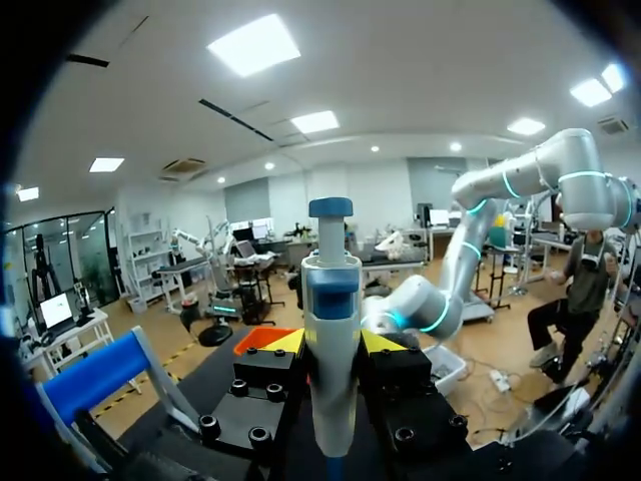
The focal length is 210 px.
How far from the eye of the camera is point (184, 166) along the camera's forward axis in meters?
3.25

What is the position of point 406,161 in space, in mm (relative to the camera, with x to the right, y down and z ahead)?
(1881, -2235, 4775)

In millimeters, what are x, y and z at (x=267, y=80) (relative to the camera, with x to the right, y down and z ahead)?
(-629, -1699, 1546)

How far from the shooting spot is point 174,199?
13.478 ft

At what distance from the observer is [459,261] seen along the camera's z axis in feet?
1.48

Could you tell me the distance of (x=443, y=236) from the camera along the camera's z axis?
4718mm

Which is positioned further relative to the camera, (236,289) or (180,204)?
(180,204)

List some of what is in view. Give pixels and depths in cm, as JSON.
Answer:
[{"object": "pipette", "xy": [331, 320], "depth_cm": 8.5}]

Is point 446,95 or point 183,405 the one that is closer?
point 183,405

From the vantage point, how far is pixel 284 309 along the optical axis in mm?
2859

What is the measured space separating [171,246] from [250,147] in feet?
7.22

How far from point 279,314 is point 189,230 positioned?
3.79m

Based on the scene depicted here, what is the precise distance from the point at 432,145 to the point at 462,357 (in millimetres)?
4089

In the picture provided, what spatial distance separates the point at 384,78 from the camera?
1.69 m

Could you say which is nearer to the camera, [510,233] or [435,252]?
[510,233]

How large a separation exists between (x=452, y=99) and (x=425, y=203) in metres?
3.12

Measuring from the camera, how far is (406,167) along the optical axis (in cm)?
481.0

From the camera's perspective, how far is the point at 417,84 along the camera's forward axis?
1.74 metres
